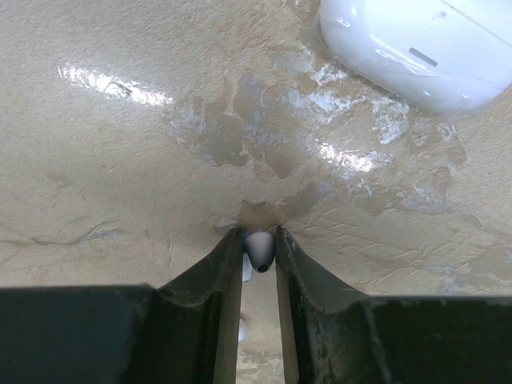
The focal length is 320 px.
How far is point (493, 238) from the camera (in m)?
0.151
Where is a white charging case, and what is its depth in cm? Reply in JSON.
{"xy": [440, 54], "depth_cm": 9.0}
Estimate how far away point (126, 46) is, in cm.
11.2
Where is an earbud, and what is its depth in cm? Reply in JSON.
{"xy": [260, 244], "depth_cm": 14.2}
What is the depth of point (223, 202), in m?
0.143
